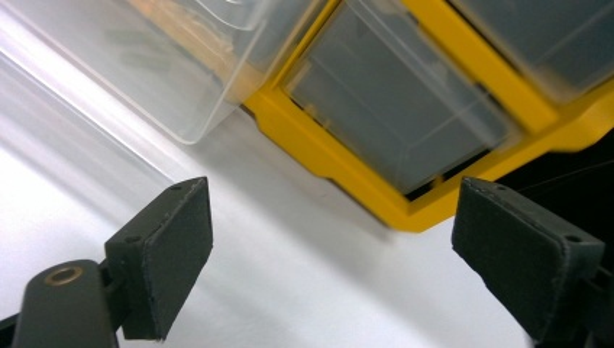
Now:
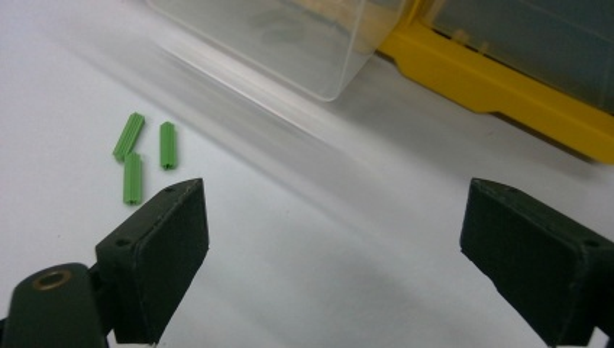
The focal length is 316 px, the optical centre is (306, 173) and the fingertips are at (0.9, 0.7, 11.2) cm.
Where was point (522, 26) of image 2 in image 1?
[353, 115]
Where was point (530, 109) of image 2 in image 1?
[354, 181]
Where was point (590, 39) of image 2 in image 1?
[392, 138]
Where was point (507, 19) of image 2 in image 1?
[345, 107]
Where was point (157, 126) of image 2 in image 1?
out of view
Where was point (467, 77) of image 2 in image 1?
[312, 145]
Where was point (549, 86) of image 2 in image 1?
[367, 165]
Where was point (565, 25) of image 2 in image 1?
[379, 123]
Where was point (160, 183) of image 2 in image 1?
out of view
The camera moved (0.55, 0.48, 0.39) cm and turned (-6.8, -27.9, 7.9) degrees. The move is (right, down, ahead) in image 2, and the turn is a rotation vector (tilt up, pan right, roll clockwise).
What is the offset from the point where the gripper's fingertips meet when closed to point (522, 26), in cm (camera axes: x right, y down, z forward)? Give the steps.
Same point in image 1: (353, 115)
Lens distortion: small, but the parallax is too slight for a reliable depth
Depth by eye ≈ 15.1 cm
Right of the camera = (x - centre x) · depth / focal length = (522 - 306) · 15.1 / 316 = 10.3 cm
Down from the camera = (y - centre y) · depth / focal length = (26 - 173) · 15.1 / 316 = -7.0 cm
From the fingertips = (right, down, depth) - fingertips = (10.3, -7.0, 15.1) - (0.9, 0.7, 11.2) = (9.4, -7.7, 3.9) cm
Is that point where the fingertips would close? no
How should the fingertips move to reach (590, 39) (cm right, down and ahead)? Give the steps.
Same point in image 1: (392, 138)
Lens distortion: small, but the parallax is too slight for a reliable depth
Depth by eye ≈ 14.0 cm
Right of the camera = (x - centre x) · depth / focal length = (590 - 306) · 14.0 / 316 = 12.6 cm
Down from the camera = (y - centre y) · depth / focal length = (39 - 173) · 14.0 / 316 = -5.9 cm
From the fingertips = (right, down, depth) - fingertips = (12.6, -5.9, 14.0) - (0.9, 0.7, 11.2) = (11.7, -6.6, 2.8) cm
Is that point where the fingertips would close? no
